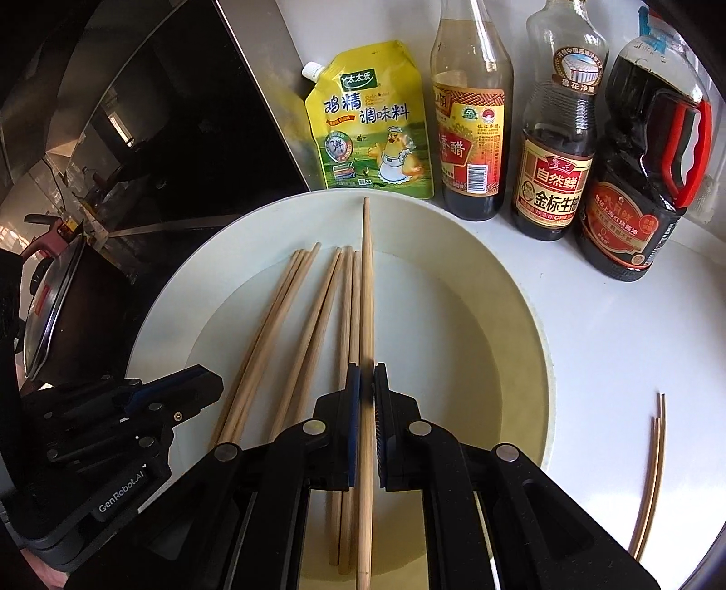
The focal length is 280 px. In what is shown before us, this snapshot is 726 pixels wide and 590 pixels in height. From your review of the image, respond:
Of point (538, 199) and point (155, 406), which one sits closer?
point (155, 406)

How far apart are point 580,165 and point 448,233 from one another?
0.424ft

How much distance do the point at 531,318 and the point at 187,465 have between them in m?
0.265

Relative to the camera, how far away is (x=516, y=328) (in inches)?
5.08

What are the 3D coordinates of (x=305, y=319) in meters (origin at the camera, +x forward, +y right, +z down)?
(0.211, -0.045, 0.008)

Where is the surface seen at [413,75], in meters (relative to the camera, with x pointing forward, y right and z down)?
(0.187, 0.045, -0.215)

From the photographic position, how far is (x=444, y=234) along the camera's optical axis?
16.4 centimetres

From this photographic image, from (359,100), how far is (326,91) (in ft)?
0.121

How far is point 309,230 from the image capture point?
0.737 ft

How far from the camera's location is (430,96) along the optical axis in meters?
0.199

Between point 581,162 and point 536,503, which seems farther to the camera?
point 581,162

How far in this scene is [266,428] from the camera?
17.5 centimetres

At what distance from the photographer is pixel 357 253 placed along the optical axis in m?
0.227

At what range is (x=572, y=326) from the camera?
0.591 ft

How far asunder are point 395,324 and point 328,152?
8.31 inches

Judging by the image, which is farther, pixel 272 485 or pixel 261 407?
pixel 261 407

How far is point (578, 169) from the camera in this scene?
14.6 cm

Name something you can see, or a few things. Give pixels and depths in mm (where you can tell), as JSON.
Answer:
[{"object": "single chopstick", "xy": [368, 282]}, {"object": "lidded wok", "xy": [50, 309]}, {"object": "yellow seasoning pouch", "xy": [368, 123], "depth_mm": 237}, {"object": "pale round plate", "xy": [499, 291], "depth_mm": 140}]
